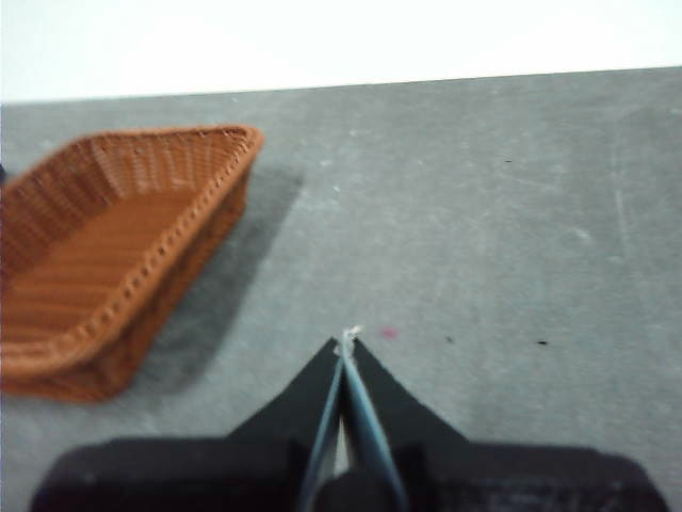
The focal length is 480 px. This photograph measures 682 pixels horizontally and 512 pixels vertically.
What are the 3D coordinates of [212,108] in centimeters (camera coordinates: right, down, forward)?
(-19.9, -21.2, 70.0)

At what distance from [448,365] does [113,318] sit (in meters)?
0.178

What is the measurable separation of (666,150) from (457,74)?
324 millimetres

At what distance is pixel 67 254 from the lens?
40.8cm

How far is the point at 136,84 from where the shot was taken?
776 mm

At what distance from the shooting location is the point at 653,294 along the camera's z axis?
30.0 centimetres

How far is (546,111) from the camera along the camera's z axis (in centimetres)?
55.3

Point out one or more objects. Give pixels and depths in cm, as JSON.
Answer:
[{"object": "basket", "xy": [108, 257], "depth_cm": 39.6}]

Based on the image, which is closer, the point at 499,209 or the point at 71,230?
the point at 499,209

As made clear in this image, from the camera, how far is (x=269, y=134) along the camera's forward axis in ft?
1.941

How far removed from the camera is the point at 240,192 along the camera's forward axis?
15.88 inches

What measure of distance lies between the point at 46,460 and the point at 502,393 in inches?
9.41

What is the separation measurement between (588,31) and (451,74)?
0.180m

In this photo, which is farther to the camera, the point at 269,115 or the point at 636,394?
the point at 269,115

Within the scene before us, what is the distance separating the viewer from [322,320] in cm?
31.2

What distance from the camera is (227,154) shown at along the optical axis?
43.9 cm

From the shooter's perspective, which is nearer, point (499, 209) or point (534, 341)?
point (534, 341)

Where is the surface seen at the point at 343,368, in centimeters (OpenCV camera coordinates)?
(-0.1, 2.6, 10.8)
